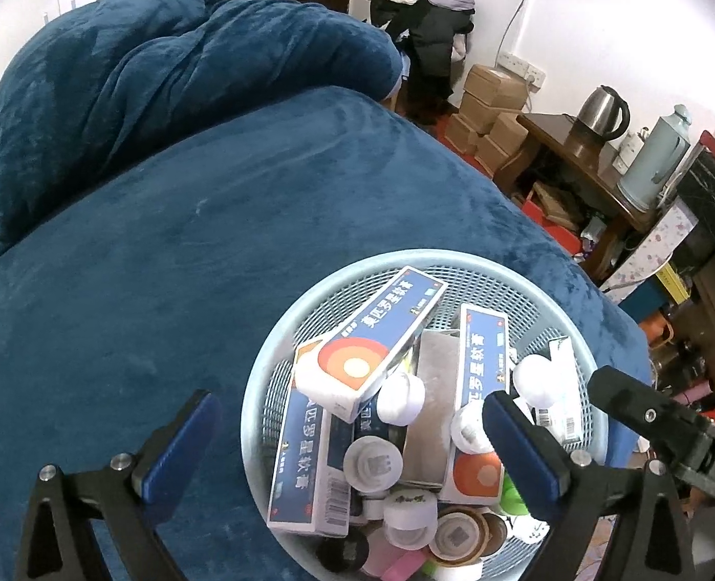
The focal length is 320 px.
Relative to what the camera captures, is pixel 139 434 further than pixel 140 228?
No

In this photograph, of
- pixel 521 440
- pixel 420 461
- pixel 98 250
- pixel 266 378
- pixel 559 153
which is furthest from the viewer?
pixel 559 153

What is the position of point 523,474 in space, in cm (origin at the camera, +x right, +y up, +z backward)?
(4.9, -5.4, -7.1)

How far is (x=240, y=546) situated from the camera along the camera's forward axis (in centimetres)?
18.2

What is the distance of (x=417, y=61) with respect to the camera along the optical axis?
3.900ft

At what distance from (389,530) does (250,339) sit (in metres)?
0.218

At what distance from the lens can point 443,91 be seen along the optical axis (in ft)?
4.662

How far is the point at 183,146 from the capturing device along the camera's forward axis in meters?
0.480

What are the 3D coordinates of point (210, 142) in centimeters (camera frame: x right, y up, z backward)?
(-26.9, 27.6, -48.6)

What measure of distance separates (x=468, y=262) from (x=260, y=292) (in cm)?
21.0

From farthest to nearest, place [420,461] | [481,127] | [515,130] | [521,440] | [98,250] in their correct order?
1. [481,127]
2. [515,130]
3. [98,250]
4. [420,461]
5. [521,440]

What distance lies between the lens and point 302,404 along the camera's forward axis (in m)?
0.185

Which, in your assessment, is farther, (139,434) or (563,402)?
(139,434)

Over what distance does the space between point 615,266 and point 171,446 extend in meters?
1.252

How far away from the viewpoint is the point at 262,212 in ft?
1.267

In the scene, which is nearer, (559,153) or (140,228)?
(140,228)

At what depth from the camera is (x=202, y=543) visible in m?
0.177

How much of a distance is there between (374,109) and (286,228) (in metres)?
0.363

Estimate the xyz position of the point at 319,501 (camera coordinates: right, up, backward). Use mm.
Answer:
(-19, -107, -132)

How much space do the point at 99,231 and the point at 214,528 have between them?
44.9 centimetres

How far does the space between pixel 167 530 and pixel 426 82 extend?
1.817 meters

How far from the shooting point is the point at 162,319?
297 millimetres

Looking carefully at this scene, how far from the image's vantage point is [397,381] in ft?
0.563
